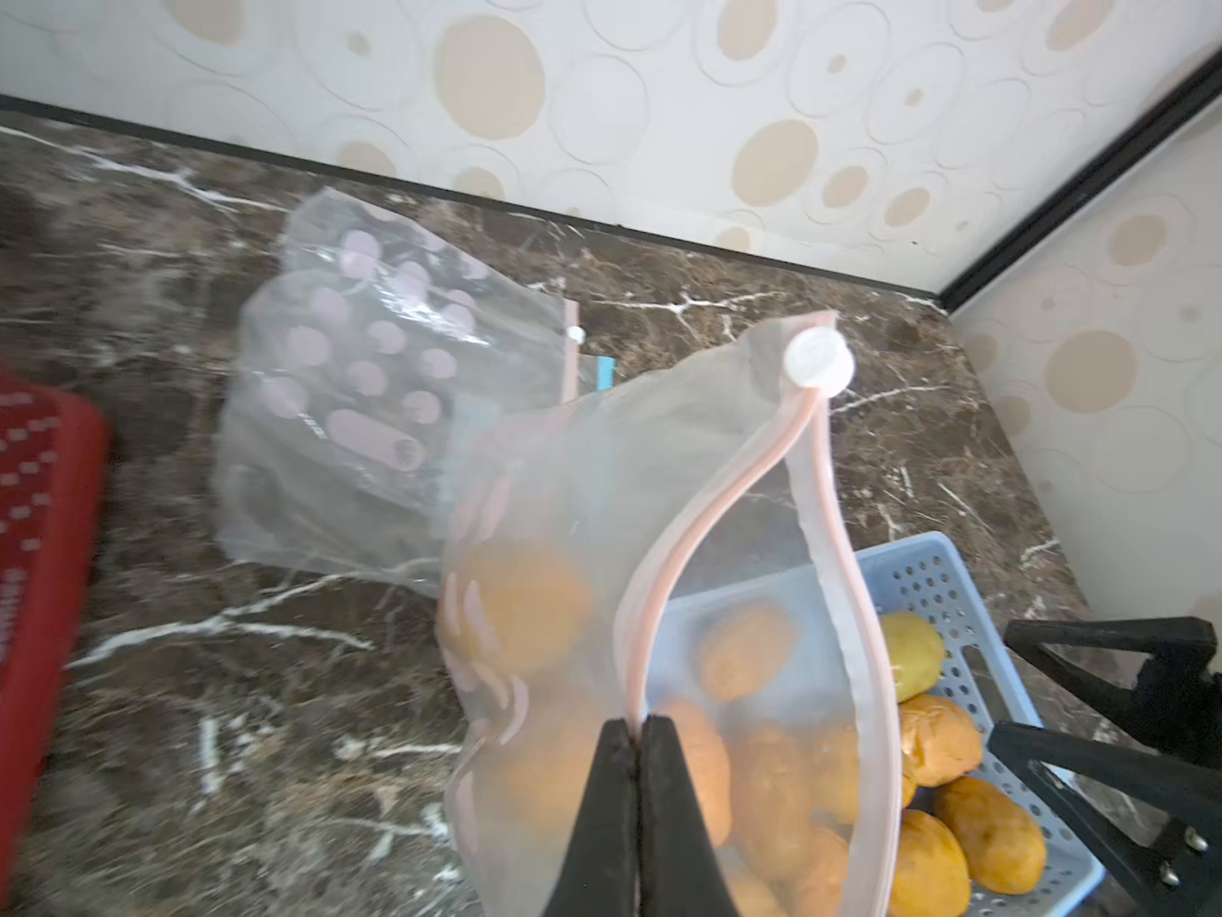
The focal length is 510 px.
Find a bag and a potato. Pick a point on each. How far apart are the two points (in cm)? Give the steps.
Bag: pixel (399, 345), depth ≈ 37.7 cm
Potato: pixel (994, 829), depth ≈ 37.2 cm
Difference across the image ≈ 54.6 cm
Depth difference = 37.7 − 37.2 = 0.5 cm
Straight-line distance = √(difference across the image² + depth difference²) = √(54.6² + 0.5²) = 54.6 cm
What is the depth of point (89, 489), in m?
0.306
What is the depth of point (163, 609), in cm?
31.3
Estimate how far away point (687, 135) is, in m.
0.572
